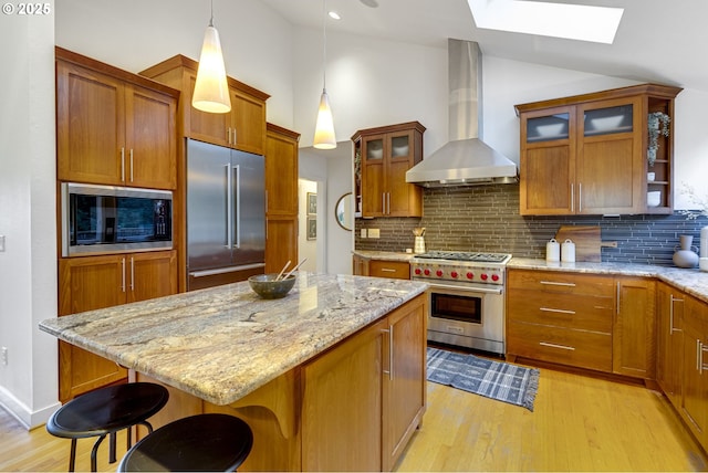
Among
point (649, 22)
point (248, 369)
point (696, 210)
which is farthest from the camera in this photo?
point (696, 210)

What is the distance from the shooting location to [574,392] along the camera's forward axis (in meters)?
2.48

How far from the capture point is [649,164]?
2811 mm

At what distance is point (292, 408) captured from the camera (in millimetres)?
975

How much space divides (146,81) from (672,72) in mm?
4049

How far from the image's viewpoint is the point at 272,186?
3.91 m

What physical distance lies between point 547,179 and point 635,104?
831 millimetres

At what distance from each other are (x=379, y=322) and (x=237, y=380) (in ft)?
2.52

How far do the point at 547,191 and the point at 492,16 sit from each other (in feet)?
5.39

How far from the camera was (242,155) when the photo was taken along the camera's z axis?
10.7 feet

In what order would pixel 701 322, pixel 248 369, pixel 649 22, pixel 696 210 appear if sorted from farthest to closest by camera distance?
pixel 696 210 > pixel 649 22 > pixel 701 322 > pixel 248 369

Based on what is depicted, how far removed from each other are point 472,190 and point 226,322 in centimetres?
319

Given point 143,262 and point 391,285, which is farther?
point 143,262

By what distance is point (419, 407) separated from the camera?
77.0 inches

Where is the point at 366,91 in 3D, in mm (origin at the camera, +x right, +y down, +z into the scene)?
(166, -1903, 4367)

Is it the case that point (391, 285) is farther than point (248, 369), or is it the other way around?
point (391, 285)

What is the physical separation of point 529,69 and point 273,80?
125 inches

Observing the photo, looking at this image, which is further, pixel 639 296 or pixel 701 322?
pixel 639 296

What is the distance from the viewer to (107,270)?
239cm

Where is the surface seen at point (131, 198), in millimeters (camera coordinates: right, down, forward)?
(-1675, -287, 2508)

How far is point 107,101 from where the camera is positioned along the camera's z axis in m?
2.37

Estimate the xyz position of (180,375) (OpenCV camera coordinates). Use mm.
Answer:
(-414, 332, 797)

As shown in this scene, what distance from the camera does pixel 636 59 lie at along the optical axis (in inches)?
102
